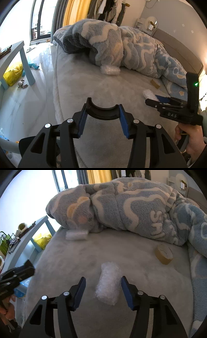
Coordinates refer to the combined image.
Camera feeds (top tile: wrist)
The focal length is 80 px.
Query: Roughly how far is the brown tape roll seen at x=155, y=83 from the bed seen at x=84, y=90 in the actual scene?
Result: Looks like 30.0 cm.
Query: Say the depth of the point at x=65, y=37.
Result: I'd estimate 19.0 cm.
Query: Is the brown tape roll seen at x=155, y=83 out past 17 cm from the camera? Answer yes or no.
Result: Yes
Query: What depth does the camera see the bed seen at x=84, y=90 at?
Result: It's about 17.6 cm away.
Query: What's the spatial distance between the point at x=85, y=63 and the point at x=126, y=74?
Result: ~15.7 cm
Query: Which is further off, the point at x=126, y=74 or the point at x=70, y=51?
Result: the point at x=126, y=74
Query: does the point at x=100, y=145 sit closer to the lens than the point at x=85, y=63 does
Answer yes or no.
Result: Yes
